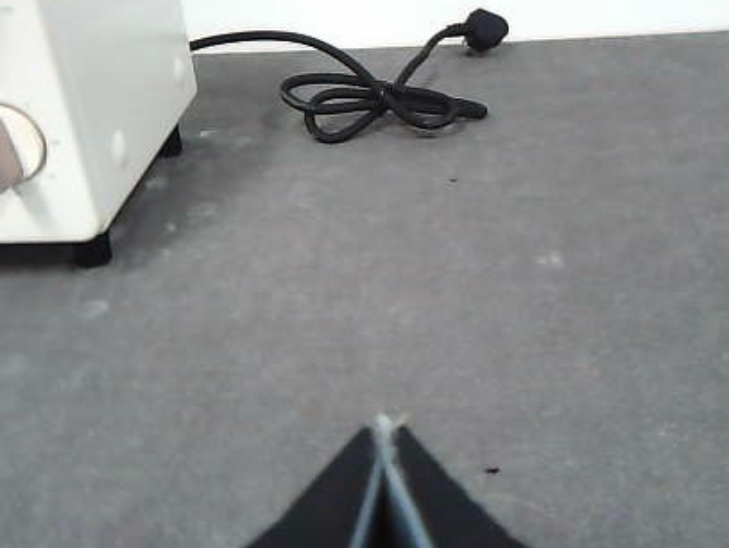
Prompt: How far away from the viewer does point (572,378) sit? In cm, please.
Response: 33.2 centimetres.

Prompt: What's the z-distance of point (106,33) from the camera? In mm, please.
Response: 402 millimetres.

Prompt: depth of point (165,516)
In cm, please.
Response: 27.9 centimetres.

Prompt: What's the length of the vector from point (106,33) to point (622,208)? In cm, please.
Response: 28.8 centimetres.

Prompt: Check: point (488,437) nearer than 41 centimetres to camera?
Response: Yes.

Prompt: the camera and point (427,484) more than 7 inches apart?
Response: No.

